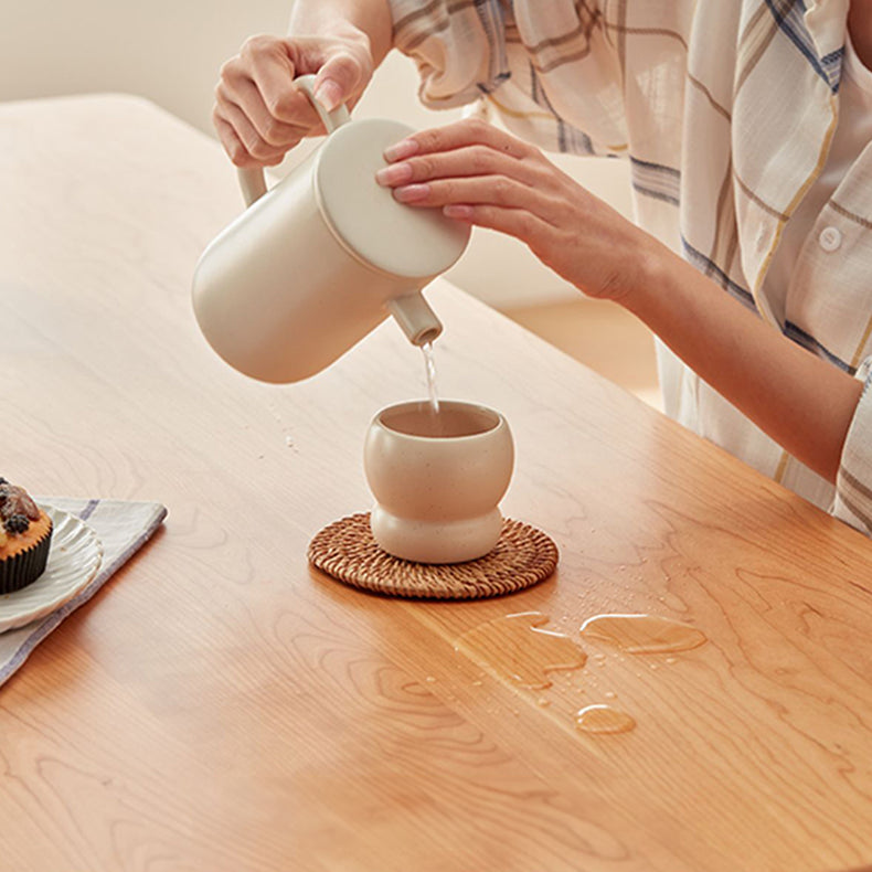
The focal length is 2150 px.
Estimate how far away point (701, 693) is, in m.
1.054
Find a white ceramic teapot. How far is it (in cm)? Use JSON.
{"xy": [321, 257], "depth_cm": 111.2}
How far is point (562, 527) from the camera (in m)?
1.236
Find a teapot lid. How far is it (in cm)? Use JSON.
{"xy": [378, 205], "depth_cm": 111.1}
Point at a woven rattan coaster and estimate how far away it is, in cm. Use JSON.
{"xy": [426, 578], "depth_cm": 115.9}
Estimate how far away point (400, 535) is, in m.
1.178
